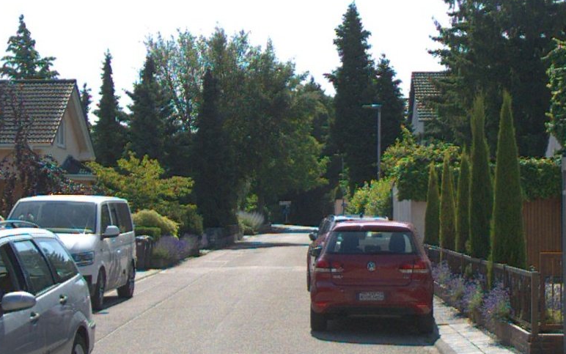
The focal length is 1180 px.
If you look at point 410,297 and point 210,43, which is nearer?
point 410,297

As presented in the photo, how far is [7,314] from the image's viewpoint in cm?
827

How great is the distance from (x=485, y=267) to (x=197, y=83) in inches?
1987

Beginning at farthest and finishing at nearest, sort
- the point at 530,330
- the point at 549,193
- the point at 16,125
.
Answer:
the point at 16,125, the point at 549,193, the point at 530,330

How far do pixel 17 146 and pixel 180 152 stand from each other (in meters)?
18.2

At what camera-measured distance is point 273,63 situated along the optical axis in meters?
67.1

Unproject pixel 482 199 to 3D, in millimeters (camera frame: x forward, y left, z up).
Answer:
(17918, -3036, -326)

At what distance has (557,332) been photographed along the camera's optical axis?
13530 mm

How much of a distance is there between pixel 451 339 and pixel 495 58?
38964 mm

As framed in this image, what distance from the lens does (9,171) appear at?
142 feet

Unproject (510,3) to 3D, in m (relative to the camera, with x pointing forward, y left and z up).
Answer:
(53.88, -10.38, 7.54)

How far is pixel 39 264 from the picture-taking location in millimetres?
9354

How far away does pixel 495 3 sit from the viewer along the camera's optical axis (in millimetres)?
51848

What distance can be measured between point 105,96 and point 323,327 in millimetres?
44236

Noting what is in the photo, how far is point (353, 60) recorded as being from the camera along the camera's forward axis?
68.1 metres

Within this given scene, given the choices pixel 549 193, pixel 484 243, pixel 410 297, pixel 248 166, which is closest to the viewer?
pixel 410 297

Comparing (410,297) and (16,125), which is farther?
(16,125)

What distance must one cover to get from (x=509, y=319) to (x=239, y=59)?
5178cm

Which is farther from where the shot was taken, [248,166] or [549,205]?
[248,166]

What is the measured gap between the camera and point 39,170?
3751 centimetres

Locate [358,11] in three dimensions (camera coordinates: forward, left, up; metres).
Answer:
(68.37, -4.35, 9.09)

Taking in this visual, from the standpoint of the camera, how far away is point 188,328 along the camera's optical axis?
16.8 m

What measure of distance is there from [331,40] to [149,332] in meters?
53.1
